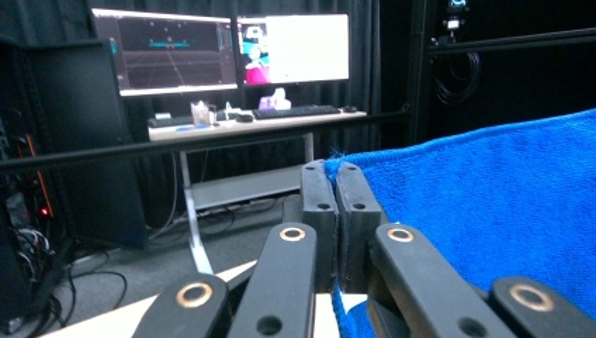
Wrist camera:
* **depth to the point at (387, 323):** 6.5 cm
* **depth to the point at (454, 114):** 143.4 cm
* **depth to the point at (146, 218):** 191.1 cm
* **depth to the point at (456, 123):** 143.3 cm
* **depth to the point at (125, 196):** 143.3 cm
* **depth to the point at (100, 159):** 91.7 cm
